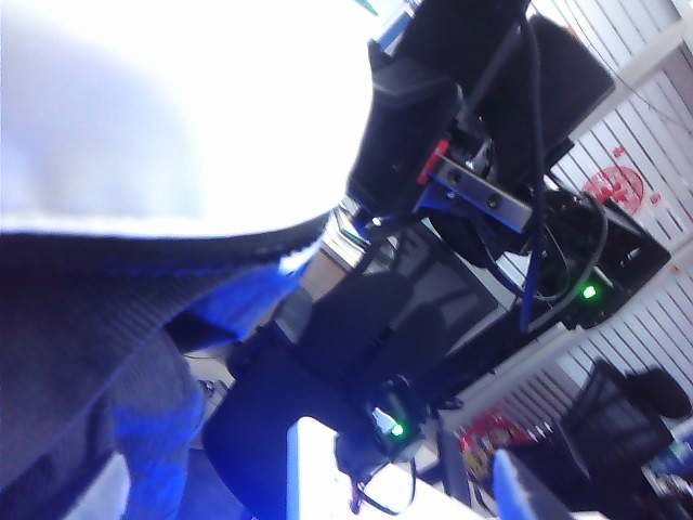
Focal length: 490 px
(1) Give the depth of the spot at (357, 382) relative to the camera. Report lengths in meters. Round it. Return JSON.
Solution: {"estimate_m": 1.22}
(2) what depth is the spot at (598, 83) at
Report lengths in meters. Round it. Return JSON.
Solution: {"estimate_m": 0.27}
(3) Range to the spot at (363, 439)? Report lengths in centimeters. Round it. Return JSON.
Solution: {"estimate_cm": 63}
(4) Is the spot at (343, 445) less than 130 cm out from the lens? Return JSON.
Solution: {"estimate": true}
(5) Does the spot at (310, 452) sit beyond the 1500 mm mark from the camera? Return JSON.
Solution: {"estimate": false}
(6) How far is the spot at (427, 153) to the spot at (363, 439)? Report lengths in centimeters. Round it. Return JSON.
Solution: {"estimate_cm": 50}
